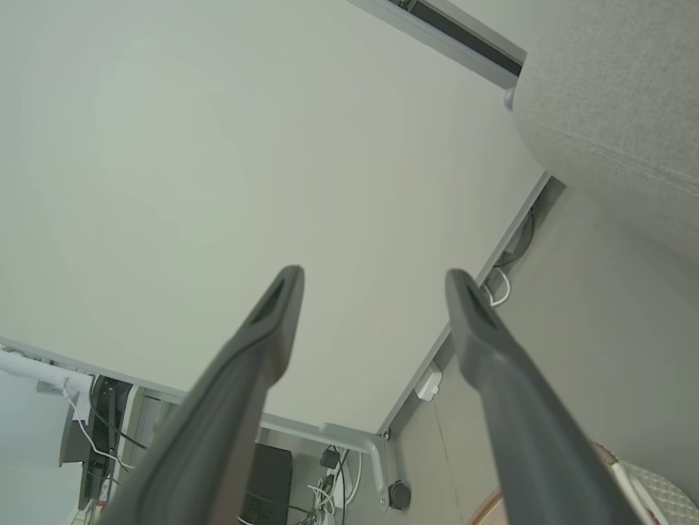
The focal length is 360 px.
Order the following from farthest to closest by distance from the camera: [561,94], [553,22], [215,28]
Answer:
[215,28] → [553,22] → [561,94]

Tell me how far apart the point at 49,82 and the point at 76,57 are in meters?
0.073

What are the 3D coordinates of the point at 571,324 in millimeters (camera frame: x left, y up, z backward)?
(-401, -113, -612)

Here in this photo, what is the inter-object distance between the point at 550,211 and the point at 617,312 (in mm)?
305

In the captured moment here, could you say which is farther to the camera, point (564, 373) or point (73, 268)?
point (73, 268)

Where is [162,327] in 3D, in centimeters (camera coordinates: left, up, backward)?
(43.7, -15.1, -86.1)

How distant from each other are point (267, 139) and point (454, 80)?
367mm

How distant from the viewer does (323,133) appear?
679mm

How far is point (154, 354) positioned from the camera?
894 mm

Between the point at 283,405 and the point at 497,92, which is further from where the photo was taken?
the point at 283,405

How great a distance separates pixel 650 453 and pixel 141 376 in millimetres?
1046

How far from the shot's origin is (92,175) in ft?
2.322

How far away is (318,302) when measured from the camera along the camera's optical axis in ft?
2.763

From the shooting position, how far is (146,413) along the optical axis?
118.3 centimetres

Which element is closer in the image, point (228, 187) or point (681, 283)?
point (681, 283)

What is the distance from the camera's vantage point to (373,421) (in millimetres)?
1027

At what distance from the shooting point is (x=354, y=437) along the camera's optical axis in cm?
103.3

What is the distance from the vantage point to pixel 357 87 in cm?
64.4

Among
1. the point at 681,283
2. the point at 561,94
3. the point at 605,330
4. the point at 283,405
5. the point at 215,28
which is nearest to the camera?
the point at 561,94

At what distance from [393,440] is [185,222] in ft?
2.822

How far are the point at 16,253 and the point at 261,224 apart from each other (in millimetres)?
524

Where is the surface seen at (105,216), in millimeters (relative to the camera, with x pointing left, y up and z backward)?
(494, 92, -744)

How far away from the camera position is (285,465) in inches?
89.27
